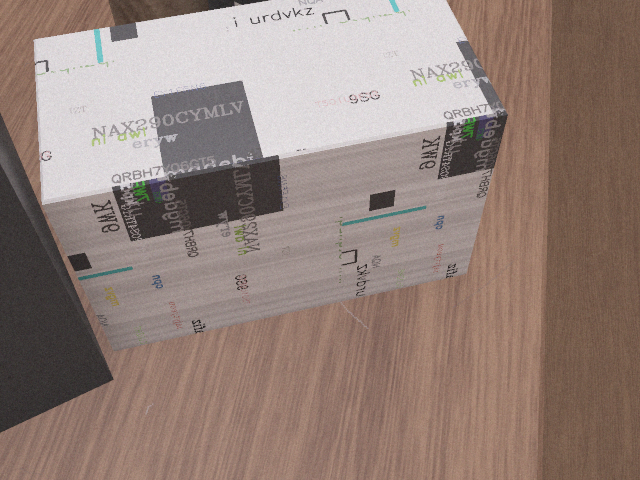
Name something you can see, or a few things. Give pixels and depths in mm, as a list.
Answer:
- box (263, 159): 201 mm

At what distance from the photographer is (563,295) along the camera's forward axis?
118.0cm

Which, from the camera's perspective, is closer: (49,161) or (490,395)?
(49,161)

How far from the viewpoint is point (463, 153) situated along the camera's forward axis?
0.719 feet

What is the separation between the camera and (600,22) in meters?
1.55

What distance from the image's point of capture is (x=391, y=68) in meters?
0.22

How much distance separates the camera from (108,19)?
1.180 feet

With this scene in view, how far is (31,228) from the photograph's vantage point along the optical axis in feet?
0.61

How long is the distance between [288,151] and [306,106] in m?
0.02

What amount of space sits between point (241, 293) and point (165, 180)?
6.2 centimetres

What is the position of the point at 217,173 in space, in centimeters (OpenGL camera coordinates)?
(-2.7, 1.7, -20.1)

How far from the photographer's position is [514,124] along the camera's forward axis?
31.8 centimetres

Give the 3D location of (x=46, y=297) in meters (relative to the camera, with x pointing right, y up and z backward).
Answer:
(-0.073, -0.015, -0.207)

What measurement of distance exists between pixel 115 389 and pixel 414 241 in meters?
0.11

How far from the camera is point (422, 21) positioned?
232 millimetres

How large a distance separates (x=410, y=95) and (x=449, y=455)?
0.360 feet

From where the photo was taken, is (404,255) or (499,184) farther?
(499,184)
